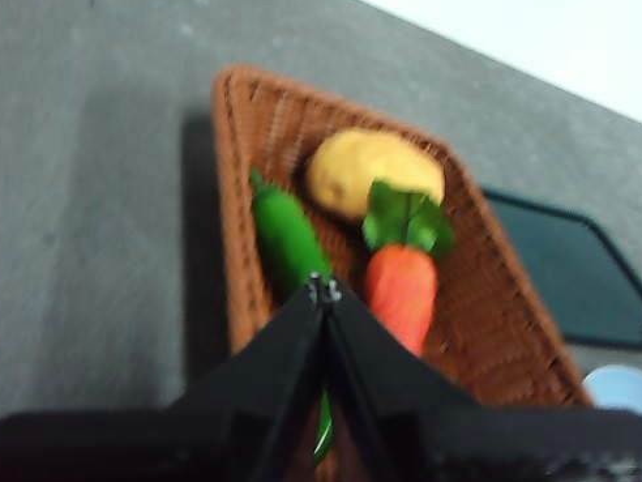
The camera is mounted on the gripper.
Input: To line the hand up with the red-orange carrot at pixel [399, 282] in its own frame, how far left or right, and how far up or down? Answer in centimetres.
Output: right by 4.1, down by 9.4
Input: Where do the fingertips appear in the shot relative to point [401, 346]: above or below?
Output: above
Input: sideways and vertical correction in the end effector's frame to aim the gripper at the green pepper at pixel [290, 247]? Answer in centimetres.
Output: left by 1.7, down by 7.0
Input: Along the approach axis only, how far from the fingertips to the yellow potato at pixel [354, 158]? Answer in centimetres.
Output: 22.4
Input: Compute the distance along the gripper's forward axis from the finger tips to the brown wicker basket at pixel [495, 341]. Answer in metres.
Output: 0.170
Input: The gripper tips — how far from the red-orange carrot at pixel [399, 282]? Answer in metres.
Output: 0.192
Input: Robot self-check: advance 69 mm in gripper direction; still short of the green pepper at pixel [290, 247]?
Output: yes
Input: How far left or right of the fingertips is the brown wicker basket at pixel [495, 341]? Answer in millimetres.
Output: right by 98
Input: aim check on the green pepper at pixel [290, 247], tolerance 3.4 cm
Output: no
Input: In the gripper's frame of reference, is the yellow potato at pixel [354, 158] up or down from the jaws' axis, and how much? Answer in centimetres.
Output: down by 4.4
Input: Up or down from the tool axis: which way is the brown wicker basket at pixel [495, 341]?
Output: down
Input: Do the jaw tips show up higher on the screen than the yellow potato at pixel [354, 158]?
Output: no
